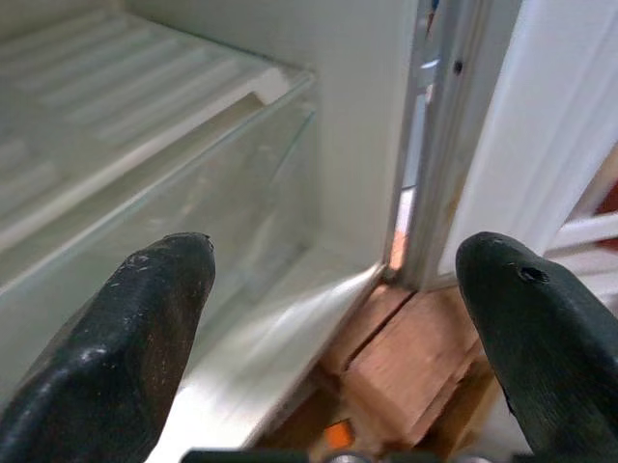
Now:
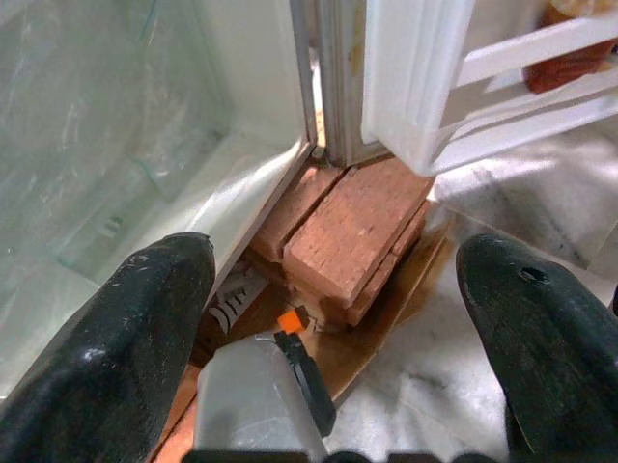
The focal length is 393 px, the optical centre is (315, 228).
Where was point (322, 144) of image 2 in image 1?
[394, 266]
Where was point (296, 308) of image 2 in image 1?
[341, 420]
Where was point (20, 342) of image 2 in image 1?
hidden
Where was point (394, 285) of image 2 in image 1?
[448, 412]
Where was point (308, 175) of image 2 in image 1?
[377, 293]
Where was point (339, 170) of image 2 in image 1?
[408, 292]
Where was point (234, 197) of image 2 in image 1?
[313, 309]
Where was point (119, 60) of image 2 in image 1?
[250, 188]
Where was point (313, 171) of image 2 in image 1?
[381, 290]
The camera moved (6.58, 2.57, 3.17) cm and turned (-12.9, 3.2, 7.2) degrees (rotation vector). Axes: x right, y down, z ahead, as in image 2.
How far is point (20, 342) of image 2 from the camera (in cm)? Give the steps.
Same point in image 1: hidden, so can't triangulate
Estimated depth ≈ 32.0 cm
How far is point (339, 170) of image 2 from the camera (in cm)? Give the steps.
Same point in image 1: (408, 292)
Lens distortion: small
With the camera's turn undone = (408, 292) rotated by (12.9, -3.2, -7.2) degrees = (386, 192)
Disparity in x = 386 − 339 = 47 px
Pixels from centre = 386 − 315 = 71 px
Depth = (focal length × move right − pixels from centre × move ahead) / disparity = (393 × 6.58 − 71 × 3.17) / 47 = (2585.94 − 225.07) / 47 = 2360.87 / 47 = 50.2 cm
